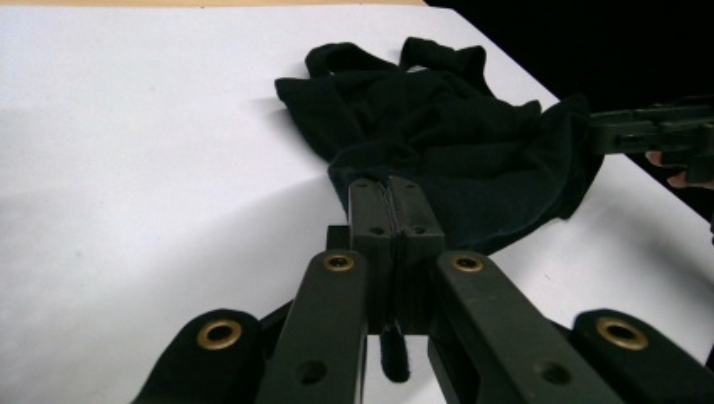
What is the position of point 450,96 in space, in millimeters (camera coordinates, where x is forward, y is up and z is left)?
(325, 94, -83)

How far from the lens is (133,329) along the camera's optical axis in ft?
0.573

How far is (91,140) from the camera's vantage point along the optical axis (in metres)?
0.228

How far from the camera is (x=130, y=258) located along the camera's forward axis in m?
0.194

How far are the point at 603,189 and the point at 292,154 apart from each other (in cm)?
34.3

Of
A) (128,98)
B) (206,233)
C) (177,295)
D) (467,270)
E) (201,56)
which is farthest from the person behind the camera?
(201,56)

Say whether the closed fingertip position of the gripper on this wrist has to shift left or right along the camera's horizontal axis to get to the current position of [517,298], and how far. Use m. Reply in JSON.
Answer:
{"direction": "right", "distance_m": 0.019}

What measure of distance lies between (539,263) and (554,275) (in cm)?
1.5

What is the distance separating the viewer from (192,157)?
24.6 centimetres

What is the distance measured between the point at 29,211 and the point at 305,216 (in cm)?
14.9

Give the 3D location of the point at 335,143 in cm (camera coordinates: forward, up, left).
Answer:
(27.9, 4.4, 1.6)

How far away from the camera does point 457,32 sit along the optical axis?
1.712ft

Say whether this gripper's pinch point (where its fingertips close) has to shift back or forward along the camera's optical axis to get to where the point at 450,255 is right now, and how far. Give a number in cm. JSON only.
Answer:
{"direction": "back", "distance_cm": 3.2}

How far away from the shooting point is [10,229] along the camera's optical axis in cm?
18.3

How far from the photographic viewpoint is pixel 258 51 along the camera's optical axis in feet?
1.121

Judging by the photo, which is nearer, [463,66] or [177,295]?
[177,295]

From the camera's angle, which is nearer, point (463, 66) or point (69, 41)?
point (69, 41)

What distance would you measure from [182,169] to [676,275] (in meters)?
0.445

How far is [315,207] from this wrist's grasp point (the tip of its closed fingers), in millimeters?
148

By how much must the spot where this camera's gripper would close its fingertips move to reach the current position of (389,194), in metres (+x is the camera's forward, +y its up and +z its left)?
(0.005, 0.004, -0.001)

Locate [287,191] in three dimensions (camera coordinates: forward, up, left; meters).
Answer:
(0.255, 0.008, 0.049)

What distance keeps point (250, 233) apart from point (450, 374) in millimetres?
176

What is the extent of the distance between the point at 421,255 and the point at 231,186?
18.6 centimetres

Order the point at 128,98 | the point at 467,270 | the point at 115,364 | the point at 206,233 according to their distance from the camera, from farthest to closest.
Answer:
1. the point at 128,98
2. the point at 206,233
3. the point at 115,364
4. the point at 467,270

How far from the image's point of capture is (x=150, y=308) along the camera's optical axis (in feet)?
0.599

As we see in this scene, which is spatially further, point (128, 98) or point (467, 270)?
point (128, 98)

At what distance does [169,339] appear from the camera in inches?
6.99
